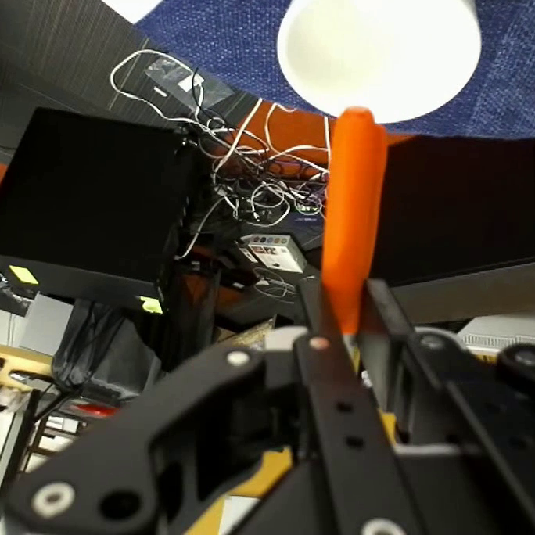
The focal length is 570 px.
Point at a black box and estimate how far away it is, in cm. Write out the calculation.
Pixel: (84, 199)
Edges: (54, 294), (135, 124)
Size in the image = √((135 - 54)² + (294 - 124)²) = 188 px
True size ≈ 56.5 cm
Depth = focal length · true size / size in the image = 570 · 56.5 / 188 = 171.3 cm
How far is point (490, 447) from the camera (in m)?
0.087
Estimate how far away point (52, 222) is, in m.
1.596
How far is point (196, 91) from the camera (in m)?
1.589
